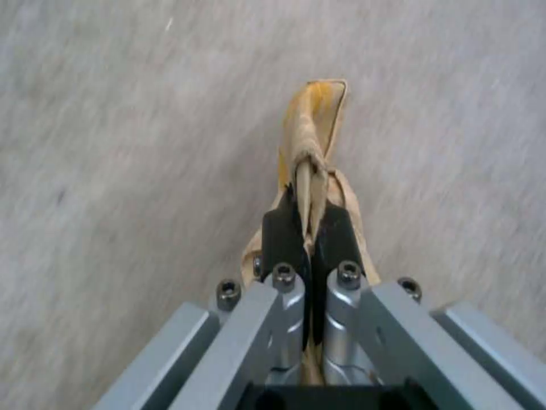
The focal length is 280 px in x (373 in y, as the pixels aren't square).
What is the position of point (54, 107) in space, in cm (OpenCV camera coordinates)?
(-11.8, -4.0, 14.8)

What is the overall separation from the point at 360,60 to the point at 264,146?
86 millimetres

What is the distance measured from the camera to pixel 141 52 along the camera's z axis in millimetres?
164

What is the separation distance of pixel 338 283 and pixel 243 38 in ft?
0.460

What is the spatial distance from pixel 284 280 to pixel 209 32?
0.140m

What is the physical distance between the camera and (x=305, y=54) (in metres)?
0.186

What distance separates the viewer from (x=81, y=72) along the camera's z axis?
15.5 centimetres

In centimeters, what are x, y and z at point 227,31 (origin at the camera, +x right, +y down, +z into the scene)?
(-3.0, -8.5, 17.9)

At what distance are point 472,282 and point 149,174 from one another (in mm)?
211

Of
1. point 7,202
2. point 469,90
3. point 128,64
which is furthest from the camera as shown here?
point 469,90

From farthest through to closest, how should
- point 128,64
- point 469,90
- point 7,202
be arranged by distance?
point 469,90 > point 128,64 > point 7,202

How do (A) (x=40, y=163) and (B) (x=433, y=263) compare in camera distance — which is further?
(B) (x=433, y=263)

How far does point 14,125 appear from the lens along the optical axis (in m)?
0.143

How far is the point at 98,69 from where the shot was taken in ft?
0.516

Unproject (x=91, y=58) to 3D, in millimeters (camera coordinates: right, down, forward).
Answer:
(-105, -64, 158)

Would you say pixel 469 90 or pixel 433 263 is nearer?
pixel 433 263

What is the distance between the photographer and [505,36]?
8.94 inches

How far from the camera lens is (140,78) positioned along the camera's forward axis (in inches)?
6.34

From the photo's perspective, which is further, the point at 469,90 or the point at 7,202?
the point at 469,90

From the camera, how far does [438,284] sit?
6.69 inches

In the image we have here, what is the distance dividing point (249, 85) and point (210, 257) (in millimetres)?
84

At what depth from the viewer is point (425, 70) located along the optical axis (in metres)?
0.204

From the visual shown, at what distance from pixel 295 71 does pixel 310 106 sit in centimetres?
6.0
